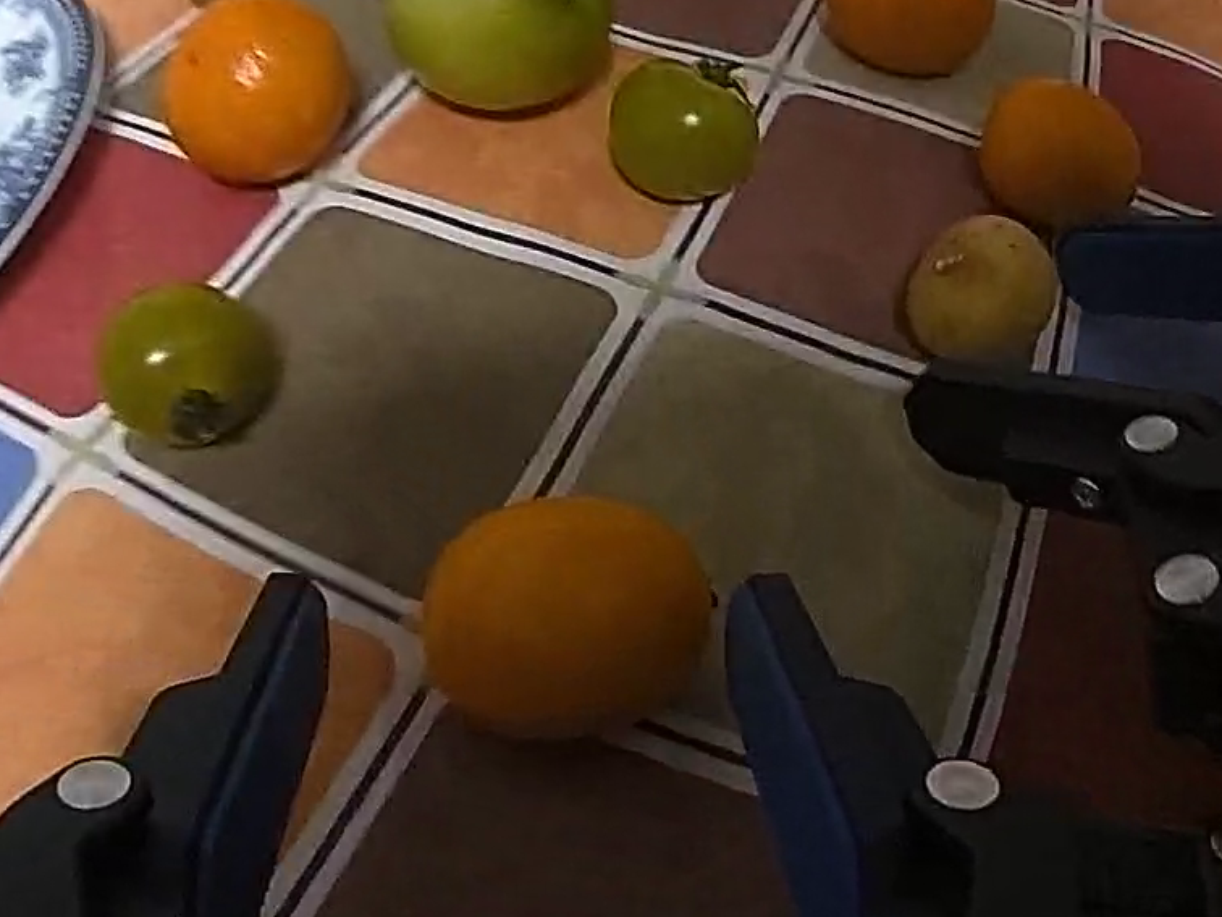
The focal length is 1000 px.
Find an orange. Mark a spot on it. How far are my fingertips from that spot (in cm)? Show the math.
Where the fingertips would meet: at (523, 602), depth: about 13.1 cm
Orange: at (566, 613), depth: about 11.7 cm
Ahead = object depth - fingertip depth = 11.7 - 13.1 = -1.4 cm
Right of the fingertips: about 0.5 cm
Down from the fingertips: about -0.2 cm
Distance = sqrt(ahead^2 + right^2 + down^2) = sqrt((-1.4)^2 + 0.5^2 + (-0.2)^2) = 1.5 cm
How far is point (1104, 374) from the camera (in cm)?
16.7
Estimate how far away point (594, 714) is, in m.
0.118
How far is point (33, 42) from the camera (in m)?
0.235
